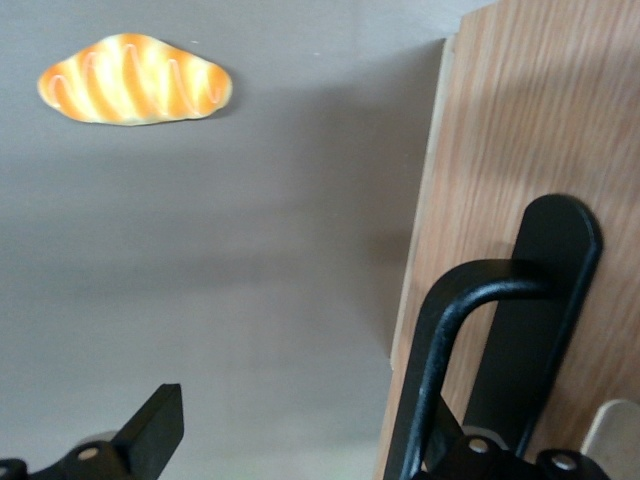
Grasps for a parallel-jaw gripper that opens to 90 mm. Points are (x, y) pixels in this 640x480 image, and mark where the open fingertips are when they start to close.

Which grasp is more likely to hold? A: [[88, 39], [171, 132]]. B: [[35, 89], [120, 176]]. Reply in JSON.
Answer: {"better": "A", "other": "slips"}

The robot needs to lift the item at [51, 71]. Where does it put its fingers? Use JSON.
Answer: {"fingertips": [[133, 21], [153, 136]]}

